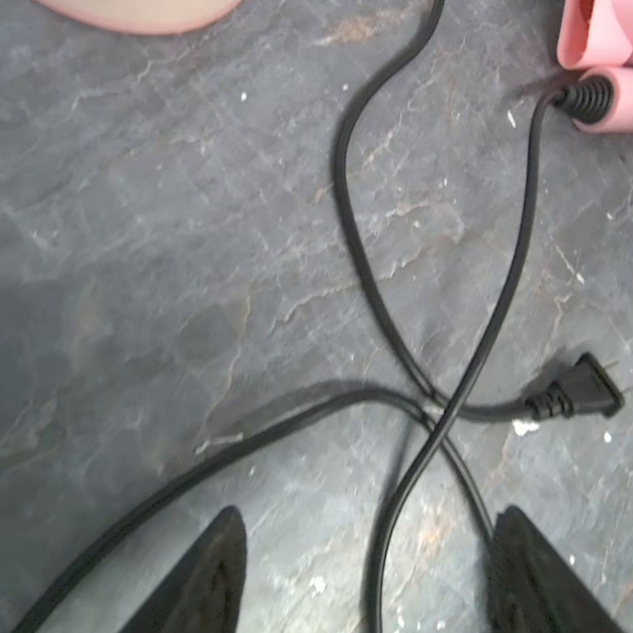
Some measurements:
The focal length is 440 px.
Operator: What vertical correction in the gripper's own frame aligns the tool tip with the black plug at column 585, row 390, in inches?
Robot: 2.0 inches down
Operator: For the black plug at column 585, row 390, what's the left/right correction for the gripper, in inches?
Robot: 3.9 inches to the right
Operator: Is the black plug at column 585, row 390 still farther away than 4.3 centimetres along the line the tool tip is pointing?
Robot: yes
